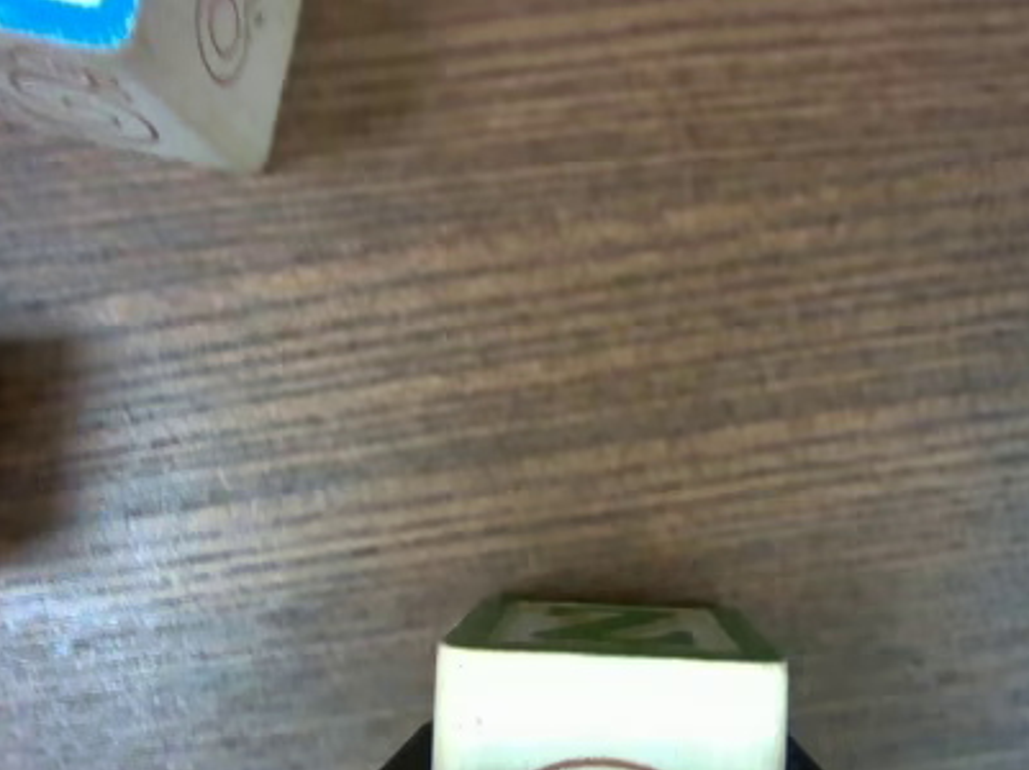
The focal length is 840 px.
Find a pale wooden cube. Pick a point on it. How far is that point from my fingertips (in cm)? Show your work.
Where the fingertips would meet: at (601, 763), depth ≈ 9.5 cm
Pale wooden cube: at (606, 704), depth ≈ 7.4 cm
Forward = object depth − fingertip depth = 7.4 − 9.5 = -2.1 cm
Right of the fingertips ≈ 0.1 cm
Down from the fingertips ≈ -1.3 cm
Straight-line distance = √(forward² + right² + down²) = √((-2.1)² + 0.1² + (-1.3)²) = 2.5 cm
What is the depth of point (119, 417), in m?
0.100
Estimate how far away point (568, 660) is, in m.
0.075
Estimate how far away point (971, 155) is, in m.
0.102
